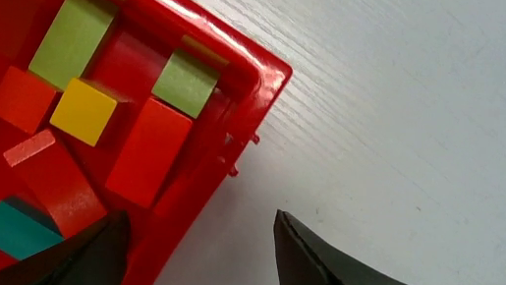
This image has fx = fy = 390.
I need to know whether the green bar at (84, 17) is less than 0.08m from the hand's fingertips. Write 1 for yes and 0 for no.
0

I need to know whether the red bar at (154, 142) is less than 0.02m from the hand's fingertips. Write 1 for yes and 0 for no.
0

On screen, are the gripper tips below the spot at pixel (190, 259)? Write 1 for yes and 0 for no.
0

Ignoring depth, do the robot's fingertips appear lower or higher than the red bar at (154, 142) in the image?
lower

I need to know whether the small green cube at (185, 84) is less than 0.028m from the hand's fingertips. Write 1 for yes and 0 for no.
0

